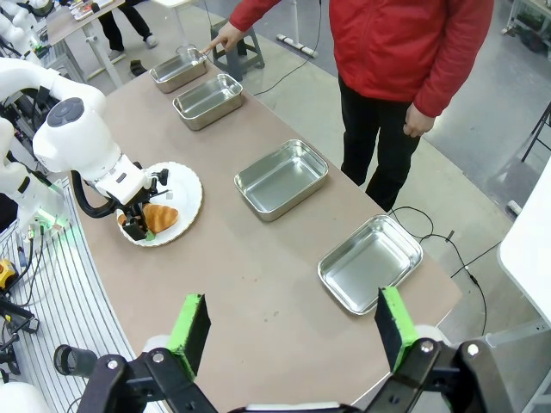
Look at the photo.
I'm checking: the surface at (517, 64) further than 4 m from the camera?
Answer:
Nope.
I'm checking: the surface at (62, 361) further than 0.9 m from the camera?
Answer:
Nope.
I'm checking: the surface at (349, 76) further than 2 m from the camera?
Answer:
Nope.
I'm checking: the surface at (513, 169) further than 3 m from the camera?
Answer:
Nope.
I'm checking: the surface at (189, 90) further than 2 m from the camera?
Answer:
Nope.
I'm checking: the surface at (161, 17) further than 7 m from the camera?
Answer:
Nope.
